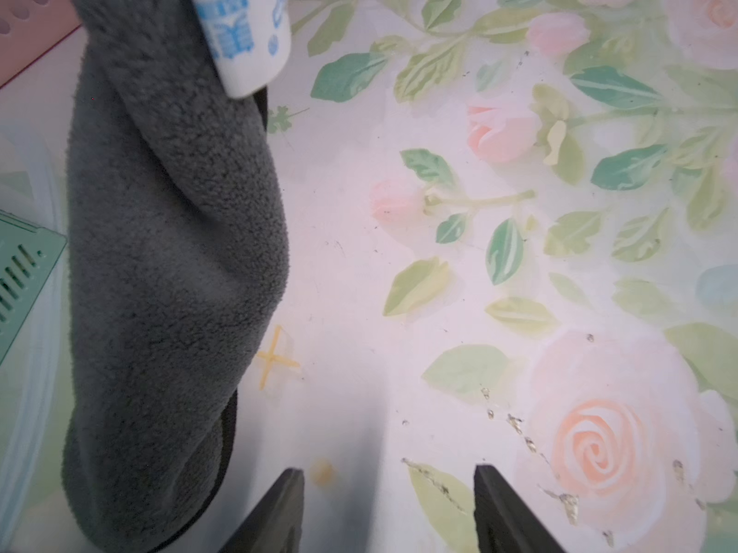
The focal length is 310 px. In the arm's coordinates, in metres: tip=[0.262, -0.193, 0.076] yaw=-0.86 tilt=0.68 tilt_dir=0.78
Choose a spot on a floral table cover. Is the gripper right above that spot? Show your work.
Floral table cover: pixel (348, 287)
Where the gripper would land: (398, 422)
Offset right in the image ≈ -0.027 m
Offset up in the image ≈ 0.068 m
Image right, in the arm's axes = (cos(yaw), sin(yaw)) = (cos(-0.86), sin(-0.86)) = (0.652, -0.758)
Image up, in the arm's axes = (-sin(yaw), cos(yaw)) = (0.758, 0.652)
Move = offset right × image right + offset up × image up = -0.027 × (0.652, -0.758) + 0.068 × (0.758, 0.652) = (0.034, 0.065) m
New position = tip + move = (0.262, -0.193) + (0.034, 0.065) = (0.296, -0.128) m
Length of the move = √(0.034² + 0.065²) = 0.073 m
Lined up (within 0.02 m)? 0.073 ≥ 0.02, so no
